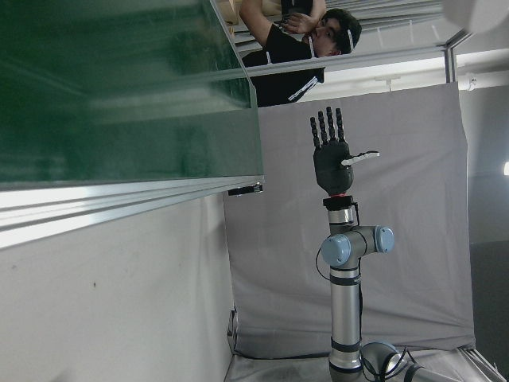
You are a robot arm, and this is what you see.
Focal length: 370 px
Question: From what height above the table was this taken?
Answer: The camera is at 29.7 cm.

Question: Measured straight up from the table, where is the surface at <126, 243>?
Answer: It's 0.0 cm up.

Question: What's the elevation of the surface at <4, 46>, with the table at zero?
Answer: It's 20.4 cm up.

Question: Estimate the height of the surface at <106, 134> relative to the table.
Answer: It's 20.4 cm up.

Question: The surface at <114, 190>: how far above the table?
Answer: Its height is 20.4 cm.

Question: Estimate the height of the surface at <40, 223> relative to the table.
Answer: It's 20.4 cm up.

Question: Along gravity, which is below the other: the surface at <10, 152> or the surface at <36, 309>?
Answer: The surface at <36, 309> is lower.

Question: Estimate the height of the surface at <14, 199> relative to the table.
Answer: It's 20.4 cm up.

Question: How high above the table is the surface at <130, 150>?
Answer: Its height is 20.3 cm.

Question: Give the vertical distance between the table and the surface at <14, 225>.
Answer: Its height is 20.4 cm.

